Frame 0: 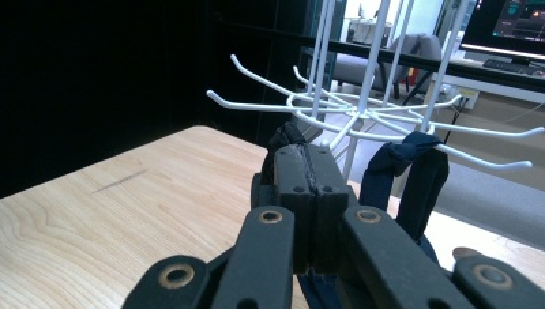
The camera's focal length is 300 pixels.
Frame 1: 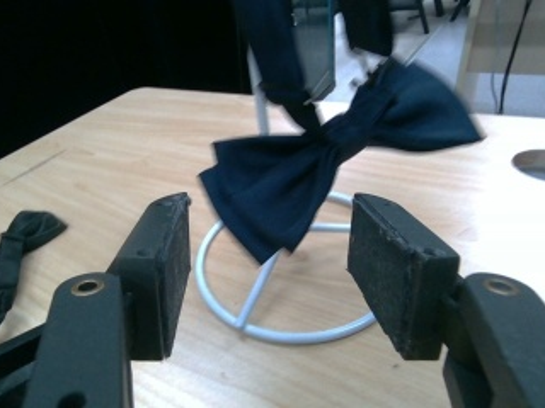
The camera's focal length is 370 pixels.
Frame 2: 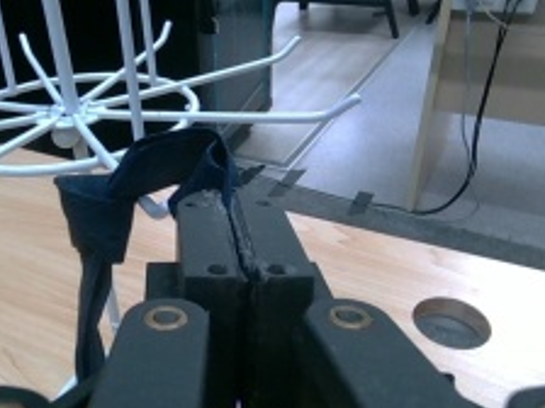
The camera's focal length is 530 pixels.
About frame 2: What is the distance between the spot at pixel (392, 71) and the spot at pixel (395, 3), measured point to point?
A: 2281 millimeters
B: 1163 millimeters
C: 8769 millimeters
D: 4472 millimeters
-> B: 1163 millimeters
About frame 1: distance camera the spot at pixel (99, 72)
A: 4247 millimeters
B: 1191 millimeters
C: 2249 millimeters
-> B: 1191 millimeters
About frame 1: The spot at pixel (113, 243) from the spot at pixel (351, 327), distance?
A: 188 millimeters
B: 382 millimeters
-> A: 188 millimeters
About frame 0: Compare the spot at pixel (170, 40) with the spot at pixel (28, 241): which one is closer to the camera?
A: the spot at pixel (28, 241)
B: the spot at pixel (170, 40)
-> A: the spot at pixel (28, 241)
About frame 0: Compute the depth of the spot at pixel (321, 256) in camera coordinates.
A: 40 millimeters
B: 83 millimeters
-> B: 83 millimeters
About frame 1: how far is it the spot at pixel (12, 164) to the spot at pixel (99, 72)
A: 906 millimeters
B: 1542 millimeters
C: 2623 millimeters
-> A: 906 millimeters
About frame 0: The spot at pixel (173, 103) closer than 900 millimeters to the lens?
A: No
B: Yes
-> A: No
